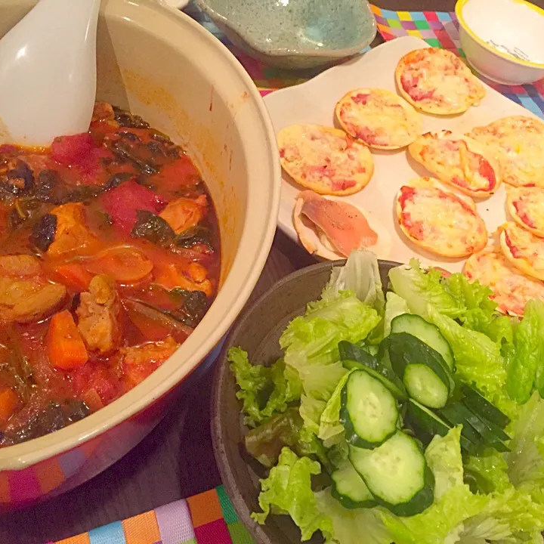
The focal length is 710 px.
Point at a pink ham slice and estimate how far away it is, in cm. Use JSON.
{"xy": [338, 222], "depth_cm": 57.4}
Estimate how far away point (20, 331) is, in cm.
41.0
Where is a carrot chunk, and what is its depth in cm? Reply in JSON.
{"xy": [120, 264], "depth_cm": 44.7}
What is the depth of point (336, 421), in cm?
37.3
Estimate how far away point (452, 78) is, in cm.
72.9
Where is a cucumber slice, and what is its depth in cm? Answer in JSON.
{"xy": [396, 474], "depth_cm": 35.7}
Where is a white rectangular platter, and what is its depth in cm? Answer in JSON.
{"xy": [397, 166], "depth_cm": 68.3}
